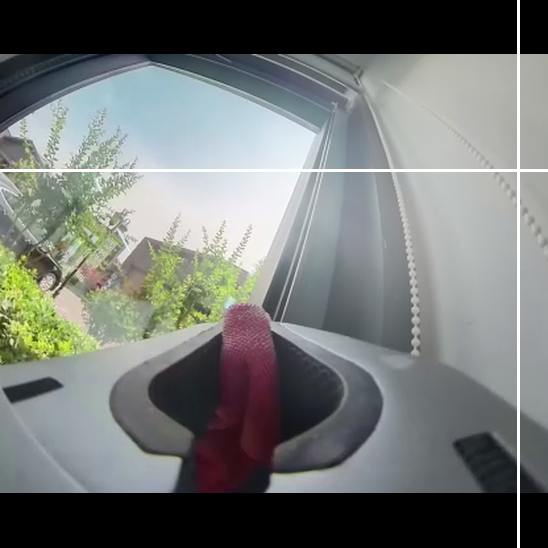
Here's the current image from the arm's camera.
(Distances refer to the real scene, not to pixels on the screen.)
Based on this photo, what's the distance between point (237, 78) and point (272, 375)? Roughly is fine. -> 0.64 meters
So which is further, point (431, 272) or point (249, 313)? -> point (431, 272)
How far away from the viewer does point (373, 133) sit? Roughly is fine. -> 0.26 meters
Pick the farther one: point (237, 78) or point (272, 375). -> point (237, 78)
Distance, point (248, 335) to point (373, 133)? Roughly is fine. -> 0.34 meters
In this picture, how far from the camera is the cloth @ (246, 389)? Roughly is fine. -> 0.09 meters
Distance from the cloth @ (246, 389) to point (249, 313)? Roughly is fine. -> 0.04 meters
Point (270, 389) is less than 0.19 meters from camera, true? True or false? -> true
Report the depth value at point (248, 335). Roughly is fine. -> 0.09 meters
